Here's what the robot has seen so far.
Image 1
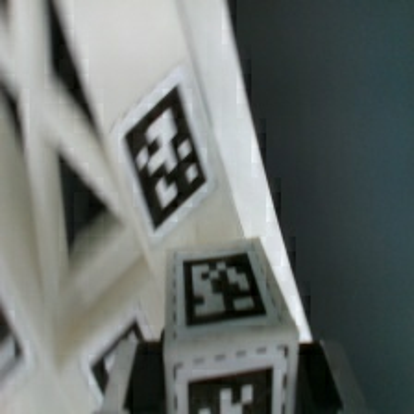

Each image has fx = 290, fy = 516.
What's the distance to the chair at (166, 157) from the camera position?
10.3 cm
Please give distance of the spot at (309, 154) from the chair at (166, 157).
12.5 cm
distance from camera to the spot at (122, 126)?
10.1 cm
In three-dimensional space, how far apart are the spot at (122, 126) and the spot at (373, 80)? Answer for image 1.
16.6 cm
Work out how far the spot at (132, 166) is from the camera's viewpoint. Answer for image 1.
10.3 cm
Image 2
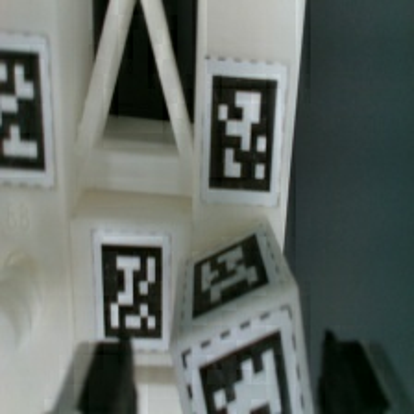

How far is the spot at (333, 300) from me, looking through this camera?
21.6 cm
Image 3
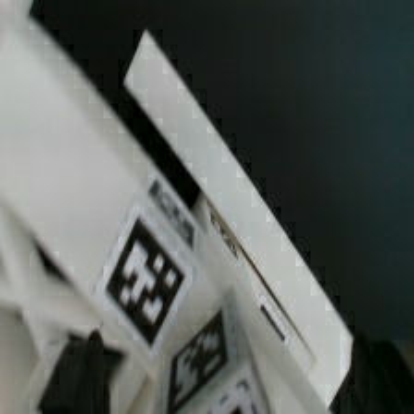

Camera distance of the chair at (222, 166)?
17.0 cm
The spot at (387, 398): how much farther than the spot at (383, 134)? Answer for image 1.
4.4 cm
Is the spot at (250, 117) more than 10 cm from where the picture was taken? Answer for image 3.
yep
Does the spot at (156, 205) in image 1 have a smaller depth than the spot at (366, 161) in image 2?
yep
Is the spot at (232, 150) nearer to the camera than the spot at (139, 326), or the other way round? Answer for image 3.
the spot at (139, 326)
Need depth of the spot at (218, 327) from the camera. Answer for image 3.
9.6 cm
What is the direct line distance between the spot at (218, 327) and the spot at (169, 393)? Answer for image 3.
1.9 cm
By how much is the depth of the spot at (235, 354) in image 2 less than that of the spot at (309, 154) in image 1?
12.7 cm
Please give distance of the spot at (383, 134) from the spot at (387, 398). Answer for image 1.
12.9 cm
